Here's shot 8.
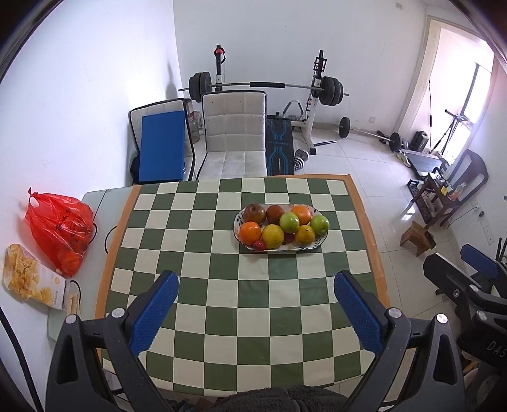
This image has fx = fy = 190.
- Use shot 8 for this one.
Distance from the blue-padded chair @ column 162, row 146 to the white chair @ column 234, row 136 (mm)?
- About 466 mm
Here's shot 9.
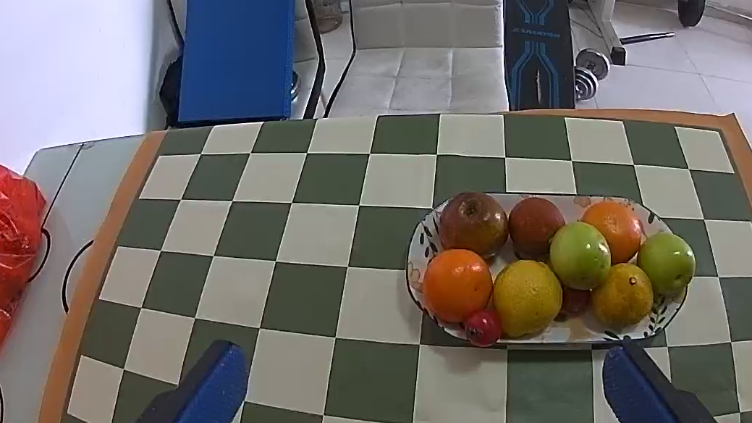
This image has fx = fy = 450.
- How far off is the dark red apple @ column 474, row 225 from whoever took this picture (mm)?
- About 381 mm
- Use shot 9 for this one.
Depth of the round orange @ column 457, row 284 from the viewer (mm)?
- About 354 mm
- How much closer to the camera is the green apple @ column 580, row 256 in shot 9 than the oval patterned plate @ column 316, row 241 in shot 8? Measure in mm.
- 188 mm
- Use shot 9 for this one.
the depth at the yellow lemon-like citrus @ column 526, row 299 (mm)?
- About 342 mm
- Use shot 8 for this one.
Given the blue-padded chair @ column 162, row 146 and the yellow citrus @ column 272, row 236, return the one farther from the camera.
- The blue-padded chair
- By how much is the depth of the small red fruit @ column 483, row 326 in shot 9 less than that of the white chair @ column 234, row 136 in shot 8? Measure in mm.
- 841 mm
